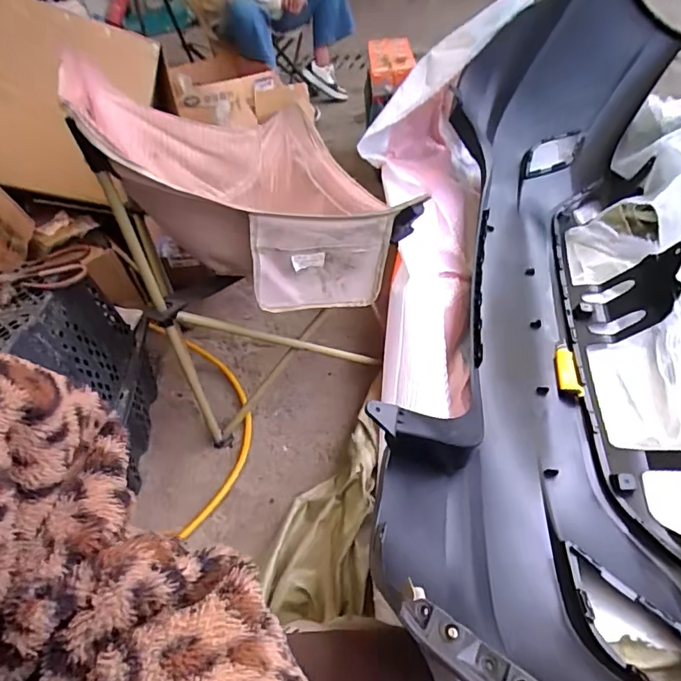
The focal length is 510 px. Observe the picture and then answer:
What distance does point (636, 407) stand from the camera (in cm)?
95.2

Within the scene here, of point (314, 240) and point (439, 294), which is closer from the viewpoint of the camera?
point (314, 240)

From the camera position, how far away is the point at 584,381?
102.8 centimetres

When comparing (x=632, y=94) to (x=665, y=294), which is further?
(x=632, y=94)

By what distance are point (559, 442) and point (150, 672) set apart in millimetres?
857

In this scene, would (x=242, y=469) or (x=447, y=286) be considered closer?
(x=242, y=469)

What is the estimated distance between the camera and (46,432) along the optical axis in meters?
0.288

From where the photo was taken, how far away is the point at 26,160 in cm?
113.5

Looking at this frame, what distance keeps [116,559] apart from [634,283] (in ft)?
3.944

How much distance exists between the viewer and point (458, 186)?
153.7cm

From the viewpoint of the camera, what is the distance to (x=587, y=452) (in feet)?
3.017

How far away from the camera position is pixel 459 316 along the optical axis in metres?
1.211

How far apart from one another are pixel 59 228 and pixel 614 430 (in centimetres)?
123.7

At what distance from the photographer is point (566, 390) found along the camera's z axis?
1.019 meters

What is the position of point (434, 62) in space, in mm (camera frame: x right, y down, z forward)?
(256, -756, 1388)

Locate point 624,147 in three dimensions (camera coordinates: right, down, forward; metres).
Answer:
(0.823, -0.559, 1.477)

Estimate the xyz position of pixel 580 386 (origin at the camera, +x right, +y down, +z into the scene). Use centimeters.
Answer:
(48.2, 9.1, 102.3)

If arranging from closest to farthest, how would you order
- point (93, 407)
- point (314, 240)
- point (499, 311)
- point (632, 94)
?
1. point (93, 407)
2. point (314, 240)
3. point (499, 311)
4. point (632, 94)

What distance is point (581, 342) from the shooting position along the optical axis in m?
1.112

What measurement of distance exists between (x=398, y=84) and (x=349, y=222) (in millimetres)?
872

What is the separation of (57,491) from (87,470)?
0.020 m

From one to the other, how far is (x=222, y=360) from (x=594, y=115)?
1.321m

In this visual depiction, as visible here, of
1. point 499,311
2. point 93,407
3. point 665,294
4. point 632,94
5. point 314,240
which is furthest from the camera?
point 632,94
